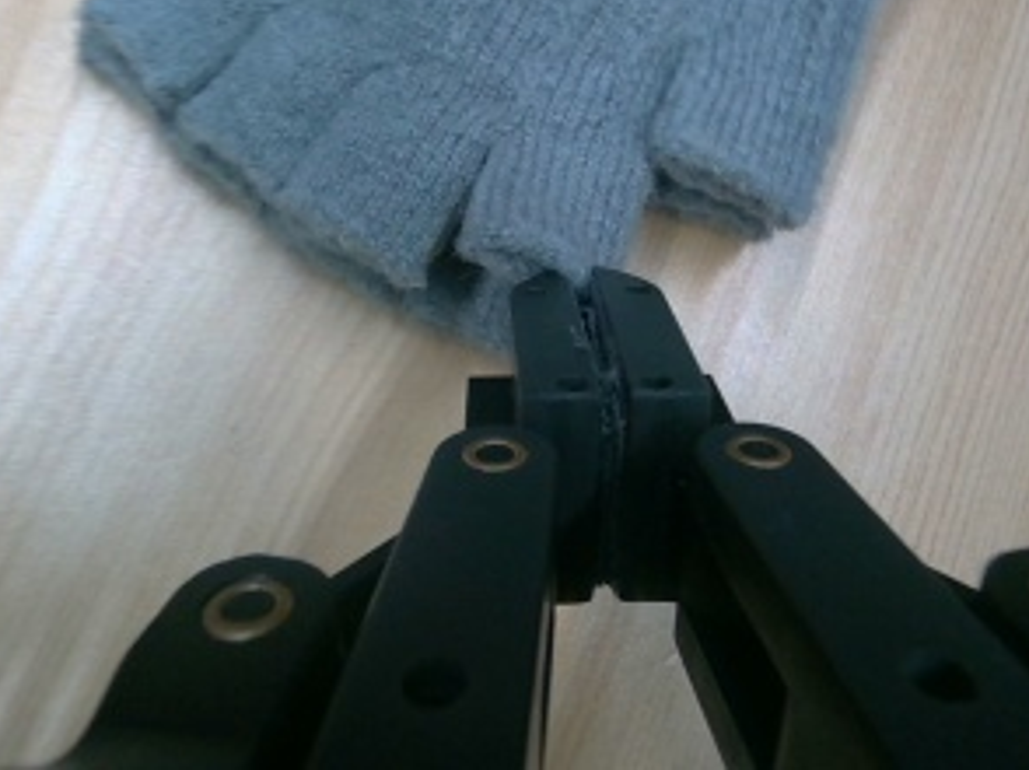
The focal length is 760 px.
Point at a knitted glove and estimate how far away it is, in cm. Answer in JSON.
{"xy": [407, 78], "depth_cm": 12.8}
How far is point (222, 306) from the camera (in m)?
0.126
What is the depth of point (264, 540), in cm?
12.1
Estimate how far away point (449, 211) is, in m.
0.123
